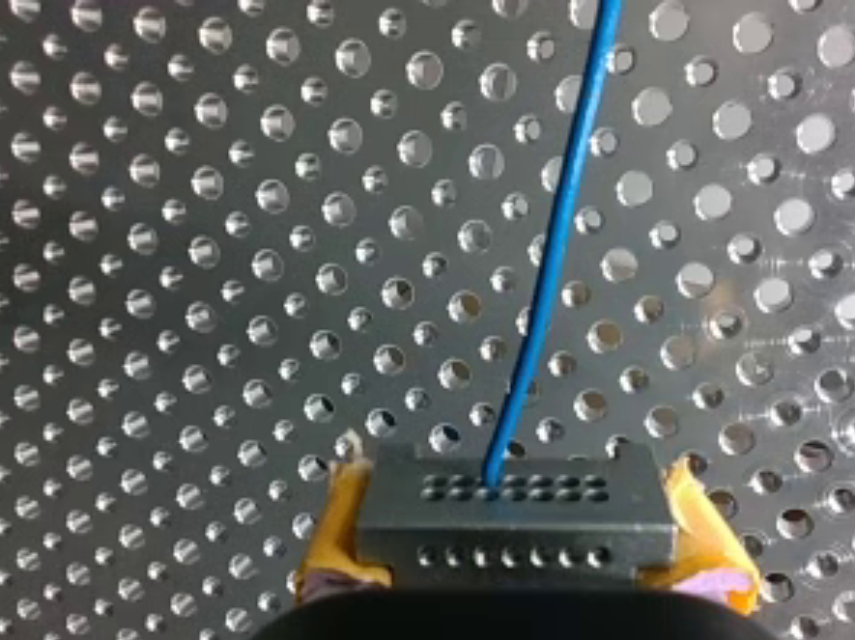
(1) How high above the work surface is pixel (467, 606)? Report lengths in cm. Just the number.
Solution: 16.2
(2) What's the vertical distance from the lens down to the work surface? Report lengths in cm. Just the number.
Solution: 23.2
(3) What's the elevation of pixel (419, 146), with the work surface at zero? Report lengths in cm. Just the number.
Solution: 0.0
